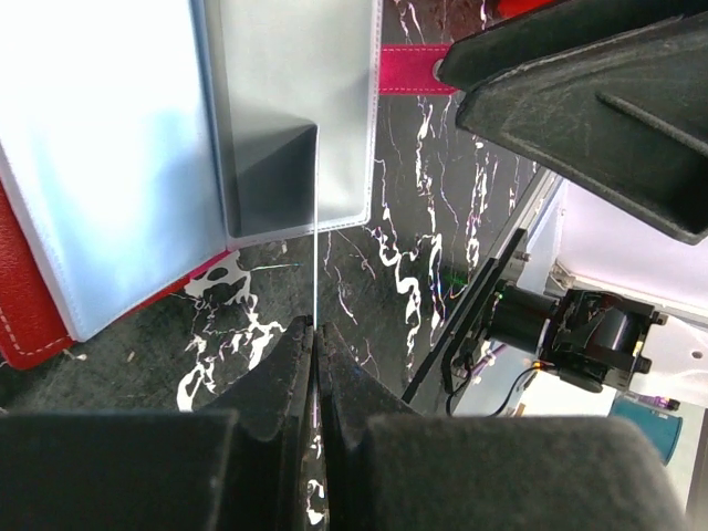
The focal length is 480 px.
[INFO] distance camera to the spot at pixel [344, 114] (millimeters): 165
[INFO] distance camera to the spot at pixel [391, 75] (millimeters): 215
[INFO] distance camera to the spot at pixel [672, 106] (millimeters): 135
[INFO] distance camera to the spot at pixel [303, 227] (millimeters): 174
